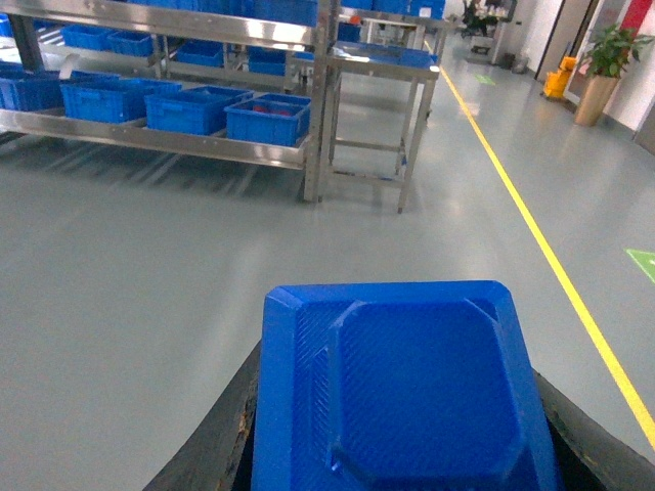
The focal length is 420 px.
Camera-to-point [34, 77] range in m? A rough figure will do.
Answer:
2.1
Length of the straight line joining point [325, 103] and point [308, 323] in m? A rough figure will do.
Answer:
2.1
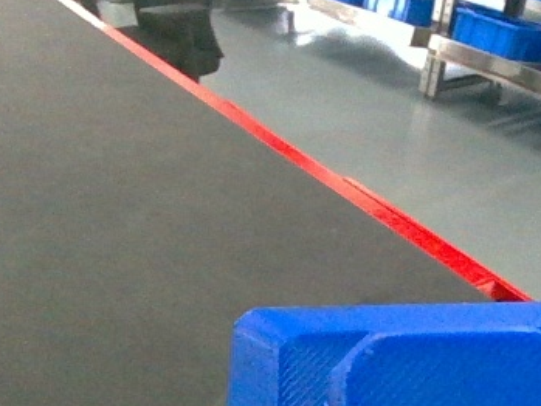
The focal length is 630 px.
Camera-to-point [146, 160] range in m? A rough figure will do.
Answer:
0.7
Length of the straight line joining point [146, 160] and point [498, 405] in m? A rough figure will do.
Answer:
0.7
